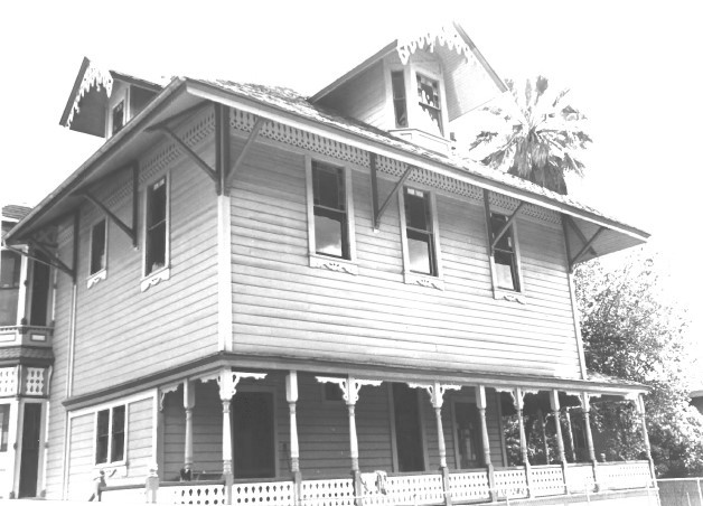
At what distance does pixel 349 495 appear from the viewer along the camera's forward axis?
13.1 metres

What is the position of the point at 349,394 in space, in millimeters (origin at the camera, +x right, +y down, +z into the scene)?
(-30, 2505, 13477)

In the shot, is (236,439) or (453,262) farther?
(453,262)

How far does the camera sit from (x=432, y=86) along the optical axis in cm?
1936

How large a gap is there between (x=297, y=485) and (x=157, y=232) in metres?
6.04

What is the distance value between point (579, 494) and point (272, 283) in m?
8.85

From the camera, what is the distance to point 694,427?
28.6 m

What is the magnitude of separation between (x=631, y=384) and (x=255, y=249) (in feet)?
37.6

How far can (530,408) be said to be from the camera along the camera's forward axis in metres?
22.3

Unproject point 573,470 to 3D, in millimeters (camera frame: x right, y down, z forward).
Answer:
(5099, 4997, 17484)

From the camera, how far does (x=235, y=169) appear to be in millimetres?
13359

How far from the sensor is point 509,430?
30.6 m

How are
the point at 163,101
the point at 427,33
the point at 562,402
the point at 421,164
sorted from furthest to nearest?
the point at 562,402 → the point at 427,33 → the point at 421,164 → the point at 163,101

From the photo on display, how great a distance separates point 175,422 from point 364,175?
6.31 m

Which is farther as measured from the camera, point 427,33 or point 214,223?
point 427,33

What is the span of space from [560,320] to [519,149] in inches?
540

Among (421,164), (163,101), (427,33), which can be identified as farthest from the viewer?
(427,33)

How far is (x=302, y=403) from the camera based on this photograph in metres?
15.4

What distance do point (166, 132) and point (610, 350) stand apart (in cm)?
2166

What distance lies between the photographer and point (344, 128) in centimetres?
1374

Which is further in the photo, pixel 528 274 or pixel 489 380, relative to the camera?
pixel 528 274

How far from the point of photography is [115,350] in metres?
16.0

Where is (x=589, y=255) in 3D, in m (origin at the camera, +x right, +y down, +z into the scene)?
(6.87, 0.08, 22.00)
